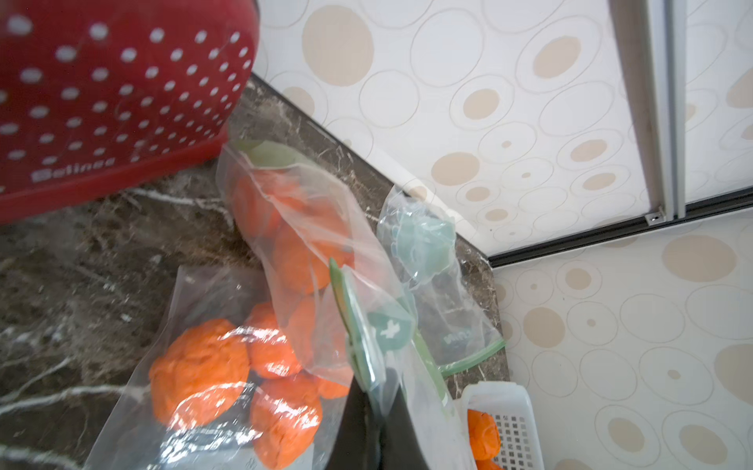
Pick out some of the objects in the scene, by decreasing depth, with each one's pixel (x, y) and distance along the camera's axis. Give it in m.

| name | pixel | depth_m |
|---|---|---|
| white plastic basket | [510, 404] | 0.499 |
| orange round food | [485, 438] | 0.422 |
| orange round food | [271, 355] | 0.232 |
| orange round food | [287, 413] | 0.231 |
| orange round food | [202, 374] | 0.195 |

